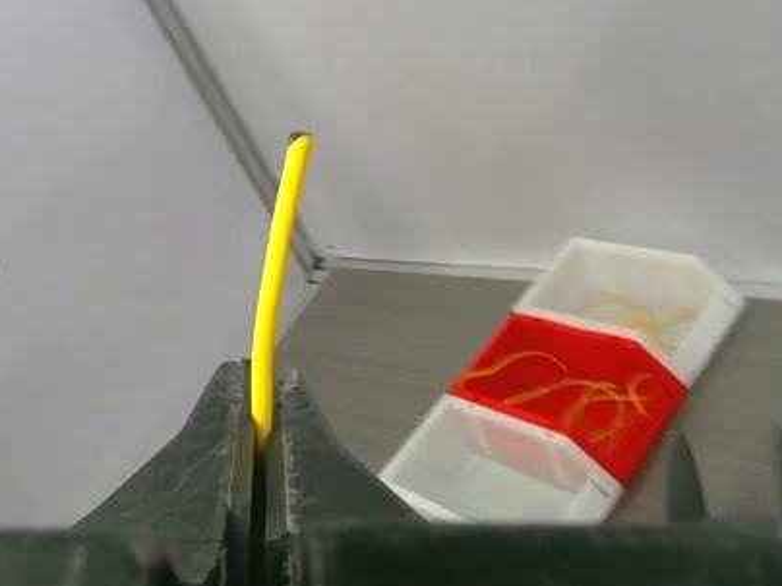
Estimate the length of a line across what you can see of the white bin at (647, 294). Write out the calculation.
Real size: about 18.5 cm
Edge pixels: (553, 262), (724, 334)
Size in pixels = sqrt((724 - 553)^2 + (334 - 262)^2) = 186 px
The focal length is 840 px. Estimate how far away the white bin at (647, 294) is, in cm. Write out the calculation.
Distance = focal length * real size / size in pixels = 840 * 18.5 / 186 = 83.5 cm
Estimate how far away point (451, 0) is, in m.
0.849
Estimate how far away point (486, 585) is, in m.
0.034
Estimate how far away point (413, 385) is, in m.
0.982
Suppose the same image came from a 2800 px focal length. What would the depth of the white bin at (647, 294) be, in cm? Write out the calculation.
Distance = focal length * real size / size in pixels = 2800 * 18.5 / 186 = 278.5 cm
